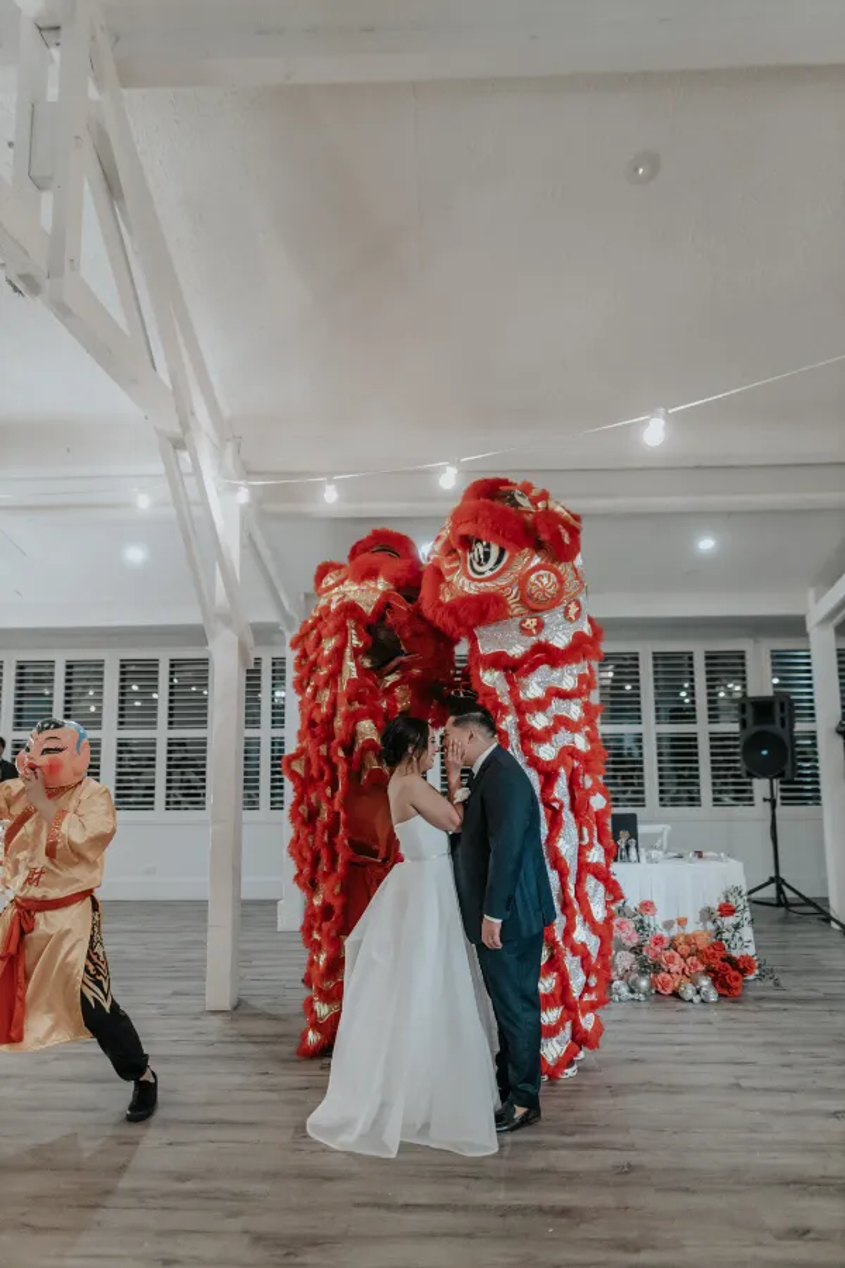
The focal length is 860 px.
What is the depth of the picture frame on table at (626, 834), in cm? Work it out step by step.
Opposite edges: (623, 811), (626, 861)
Real span ≈ 29.9 cm
Span in the image = √((626 − 623)² + (861 − 811)²) = 50 px
Depth = focal length × real span ÷ span in the image = 860 × 29.9 ÷ 50 = 514.3 cm
